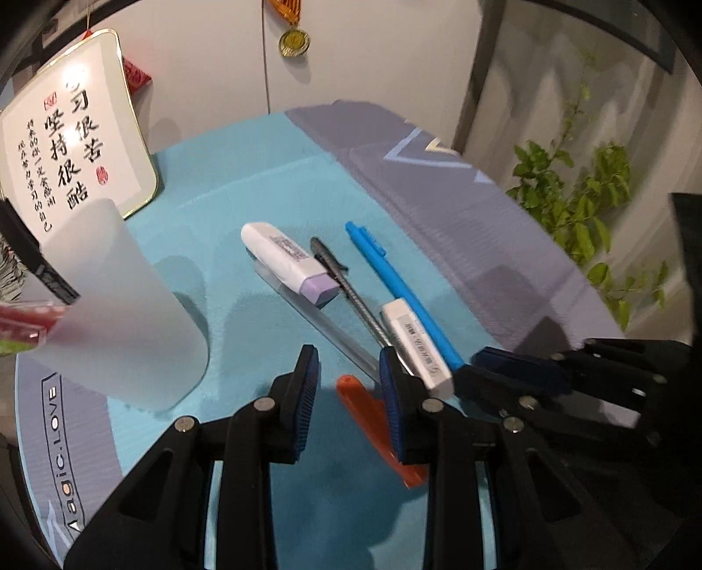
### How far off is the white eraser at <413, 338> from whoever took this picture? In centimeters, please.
Roughly 14.1 cm from the viewpoint.

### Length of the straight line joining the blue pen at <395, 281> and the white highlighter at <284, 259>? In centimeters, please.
My estimate is 6.9 cm.

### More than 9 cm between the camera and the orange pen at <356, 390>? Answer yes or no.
yes

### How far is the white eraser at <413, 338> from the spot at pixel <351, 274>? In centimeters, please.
Best guess: 6.0 cm.

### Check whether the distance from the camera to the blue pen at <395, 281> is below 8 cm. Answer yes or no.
no

